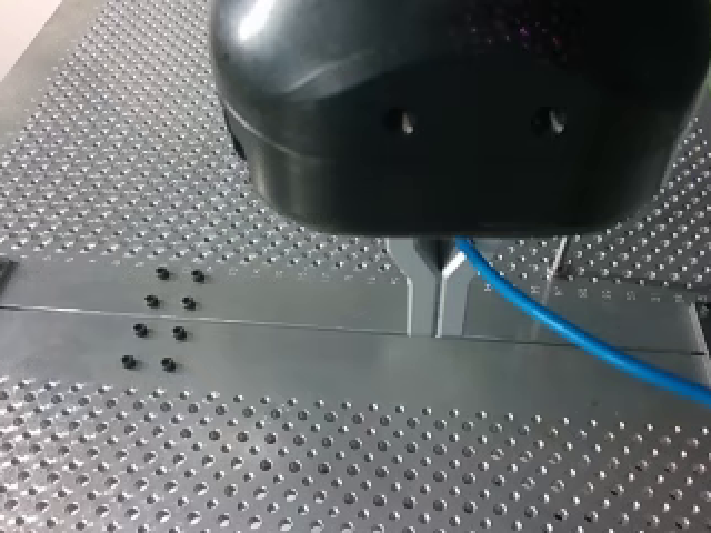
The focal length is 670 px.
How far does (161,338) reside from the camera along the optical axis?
0.538 meters

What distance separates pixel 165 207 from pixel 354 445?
299 millimetres

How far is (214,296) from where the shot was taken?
0.567 meters

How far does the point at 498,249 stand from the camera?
23.62 inches

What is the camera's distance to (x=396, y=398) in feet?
1.635

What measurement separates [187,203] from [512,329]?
0.321 m

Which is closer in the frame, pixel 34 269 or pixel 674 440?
pixel 674 440

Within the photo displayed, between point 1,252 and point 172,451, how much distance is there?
26.2 cm

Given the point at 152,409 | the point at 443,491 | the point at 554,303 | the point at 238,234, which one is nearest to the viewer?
the point at 443,491

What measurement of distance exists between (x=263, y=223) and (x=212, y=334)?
0.423 feet

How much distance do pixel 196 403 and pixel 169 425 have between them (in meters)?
0.024

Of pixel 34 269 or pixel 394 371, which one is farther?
pixel 34 269

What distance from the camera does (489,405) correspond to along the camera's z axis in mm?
493

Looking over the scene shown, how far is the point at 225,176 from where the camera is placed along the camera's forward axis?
0.669 meters

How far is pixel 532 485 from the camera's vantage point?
0.454 metres

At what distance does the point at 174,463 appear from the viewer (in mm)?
470

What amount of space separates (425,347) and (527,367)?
80 mm

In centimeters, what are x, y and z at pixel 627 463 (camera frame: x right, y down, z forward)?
(19.0, 13.7, 46.1)

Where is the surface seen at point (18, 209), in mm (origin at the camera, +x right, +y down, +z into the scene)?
(-308, -52, 639)

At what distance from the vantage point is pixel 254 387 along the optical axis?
1.664 ft

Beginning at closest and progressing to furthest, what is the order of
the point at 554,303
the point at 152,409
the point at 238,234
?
1. the point at 152,409
2. the point at 554,303
3. the point at 238,234

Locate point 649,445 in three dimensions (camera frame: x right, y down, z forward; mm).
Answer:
(209, 127, 469)

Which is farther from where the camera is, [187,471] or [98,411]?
[98,411]
